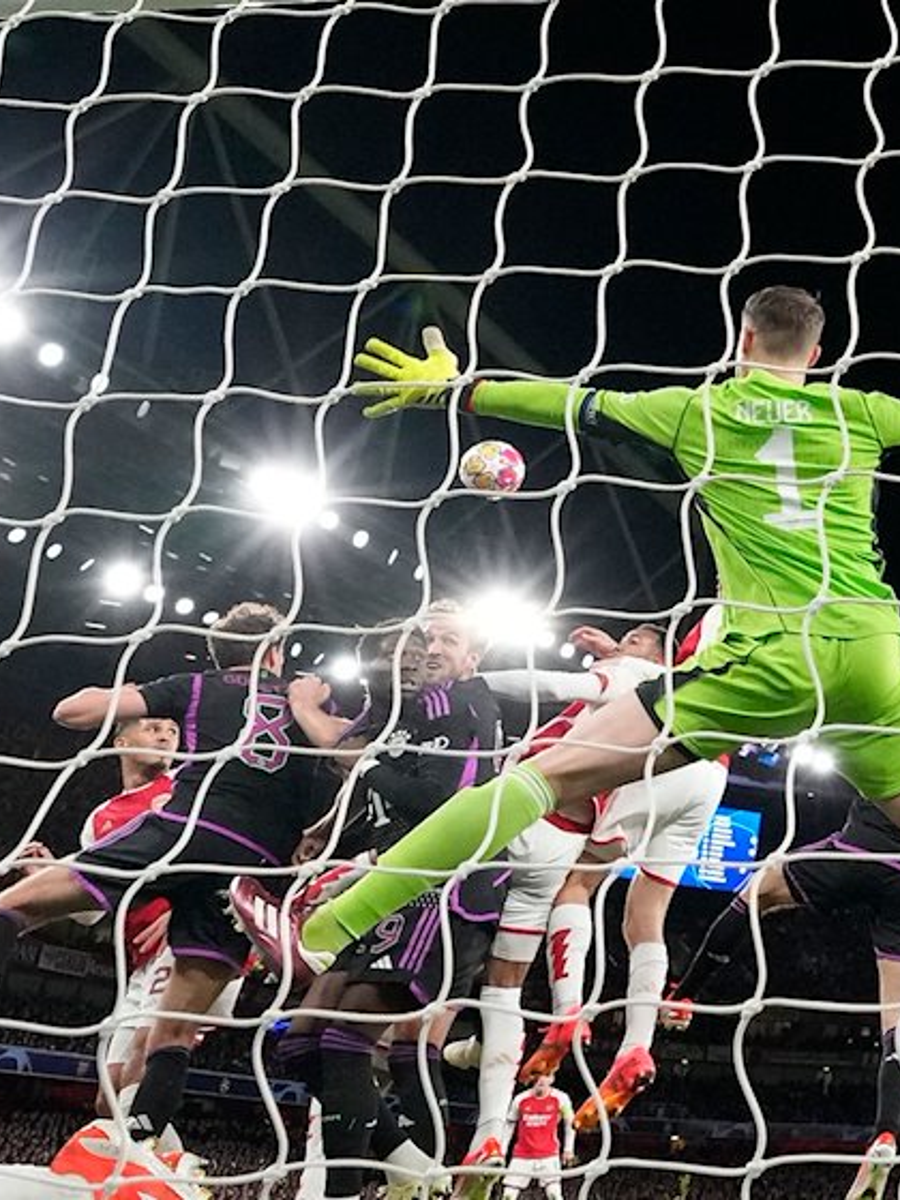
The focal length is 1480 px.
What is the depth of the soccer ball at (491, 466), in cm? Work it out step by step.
Edge pixels: (457, 467), (526, 467)
True span ≈ 17.1 cm
Span in the image = 526 − 457 = 69 px
Depth = focal length × true span / span in the image = 1480 × 17.1 / 69 = 366.8 cm
